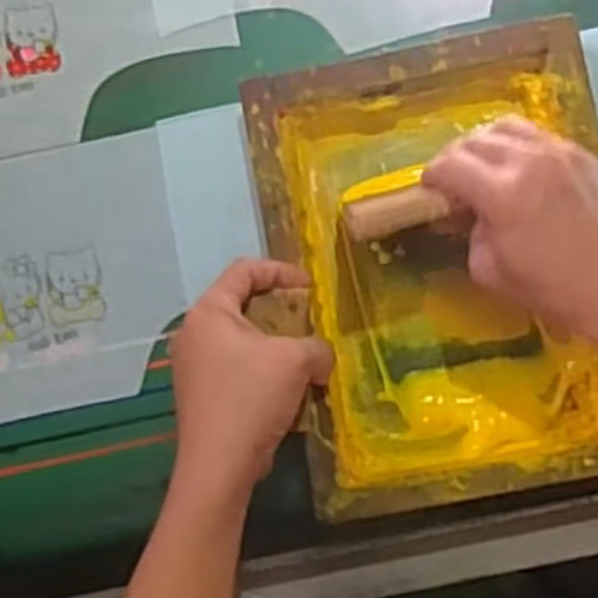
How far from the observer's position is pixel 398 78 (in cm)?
56.8

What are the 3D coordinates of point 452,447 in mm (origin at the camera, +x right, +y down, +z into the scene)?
(93, 91, 574)

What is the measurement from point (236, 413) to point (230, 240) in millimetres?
165

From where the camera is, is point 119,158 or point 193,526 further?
point 119,158

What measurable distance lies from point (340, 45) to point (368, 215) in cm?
17.0

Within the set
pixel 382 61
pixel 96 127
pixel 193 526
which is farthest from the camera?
pixel 96 127

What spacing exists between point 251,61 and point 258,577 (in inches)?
12.91

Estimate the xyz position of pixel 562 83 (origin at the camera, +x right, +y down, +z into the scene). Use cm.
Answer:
(15.6, -12.7, 55.8)

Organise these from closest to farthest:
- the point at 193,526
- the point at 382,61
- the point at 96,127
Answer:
the point at 193,526 → the point at 382,61 → the point at 96,127

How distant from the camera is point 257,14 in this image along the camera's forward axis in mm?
622

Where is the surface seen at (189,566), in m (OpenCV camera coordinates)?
(-0.051, 0.126, 0.445)

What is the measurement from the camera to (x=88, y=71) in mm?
629

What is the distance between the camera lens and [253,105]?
1.873ft

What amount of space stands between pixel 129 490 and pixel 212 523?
6.88 inches

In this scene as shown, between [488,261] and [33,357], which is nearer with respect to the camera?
[488,261]

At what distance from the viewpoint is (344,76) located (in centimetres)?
56.8

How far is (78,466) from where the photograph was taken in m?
0.612

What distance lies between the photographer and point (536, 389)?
57.6 cm

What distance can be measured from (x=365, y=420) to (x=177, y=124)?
0.737 feet

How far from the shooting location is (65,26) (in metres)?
0.634

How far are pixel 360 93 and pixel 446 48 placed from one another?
0.058 meters

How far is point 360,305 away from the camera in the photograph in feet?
1.939

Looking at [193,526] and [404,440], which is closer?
[193,526]
